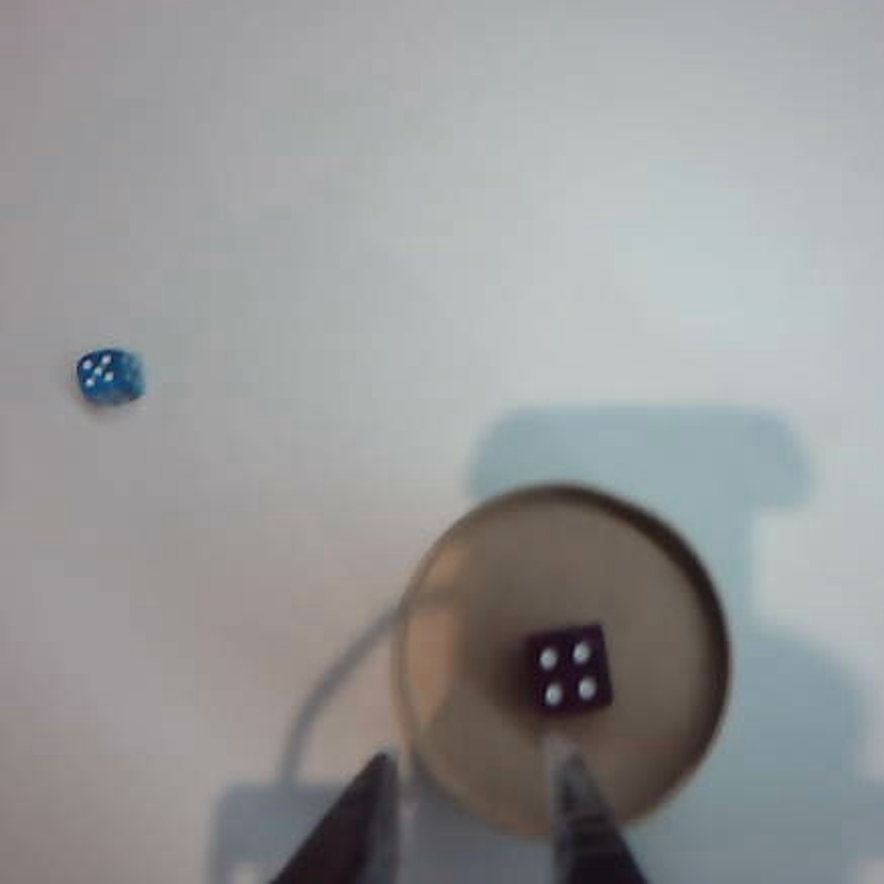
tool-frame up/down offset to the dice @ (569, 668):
down by 27 mm
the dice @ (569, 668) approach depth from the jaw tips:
36 mm
